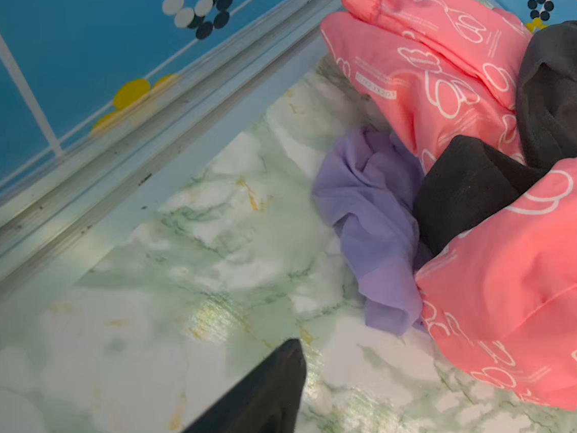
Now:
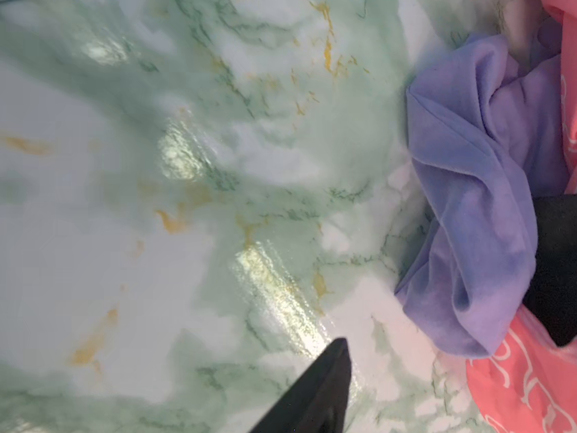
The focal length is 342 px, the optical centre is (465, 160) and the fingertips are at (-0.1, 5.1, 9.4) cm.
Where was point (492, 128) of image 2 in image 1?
[367, 180]
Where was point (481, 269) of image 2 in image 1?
[362, 260]
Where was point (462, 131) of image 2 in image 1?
[339, 194]
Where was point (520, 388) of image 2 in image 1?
[447, 326]
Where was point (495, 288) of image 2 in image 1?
[373, 267]
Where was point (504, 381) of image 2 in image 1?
[445, 331]
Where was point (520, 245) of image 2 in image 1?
[389, 234]
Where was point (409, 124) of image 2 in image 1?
[320, 211]
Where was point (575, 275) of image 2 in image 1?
[444, 229]
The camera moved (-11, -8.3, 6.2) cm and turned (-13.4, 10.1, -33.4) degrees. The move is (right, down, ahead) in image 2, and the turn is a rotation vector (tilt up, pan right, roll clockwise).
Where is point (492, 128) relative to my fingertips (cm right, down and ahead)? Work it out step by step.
In image 1: (367, 180)
Lens distortion: small
Corrected for the turn = (367, 180) rotated by (13.4, -10.1, 33.4) degrees = (326, 20)
Disparity in x = 326 - 492 = -166 px
Pixels from centre = 326 - 465 = -139 px
Depth = (focal length * move right - pixels from centre * move ahead) / disparity = (342 * (-11) - (-139) * 6.2) / (-166) = (-3762 - (-861.8)) / (-166) = -2900.2 / (-166) = 17.5 cm
Right of the camera = (x - centre x) * depth / focal length = (492 - 465) * 17.5 / 342 = 1.4 cm
Down from the camera = (y - centre y) * depth / focal length = (128 - 160) * 17.5 / 342 = -1.6 cm
Offset = (right, down, depth) - fingertips = (1.4, -1.6, 17.5) - (-0.1, 5.1, 9.4) = (1.5, -6.7, 8.1) cm
Would the fingertips close on that exact spot? no
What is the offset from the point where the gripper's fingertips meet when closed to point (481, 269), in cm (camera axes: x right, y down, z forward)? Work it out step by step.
In image 1: (362, 260)
Lens distortion: small
Corrected for the turn = (362, 260) rotated by (13.4, -10.1, 33.4) degrees = (279, 92)
Disparity in x = 279 - 481 = -202 px
Pixels from centre = 279 - 465 = -186 px
Depth = (focal length * move right - pixels from centre * move ahead) / disparity = (342 * (-11) - (-186) * 6.2) / (-202) = (-3762 - (-1153.2)) / (-202) = -2608.8 / (-202) = 12.9 cm
Right of the camera: about 0.6 cm
Down from the camera: about 3.8 cm
Offset = (right, down, depth) - fingertips = (0.6, 3.8, 12.9) - (-0.1, 5.1, 9.4) = (0.7, -1.3, 3.5) cm
Would the fingertips close on that exact spot? no
